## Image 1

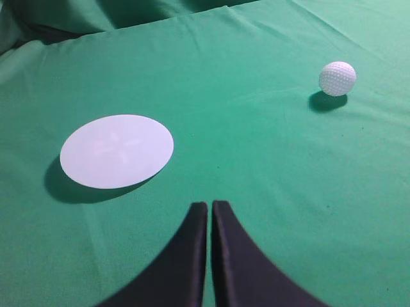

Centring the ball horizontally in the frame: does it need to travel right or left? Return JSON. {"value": "left"}
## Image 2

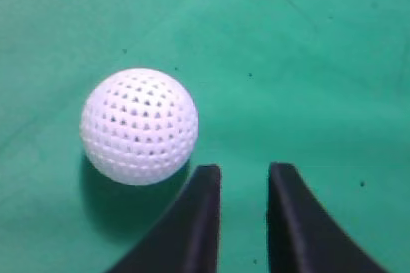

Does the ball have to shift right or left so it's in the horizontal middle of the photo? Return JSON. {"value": "right"}
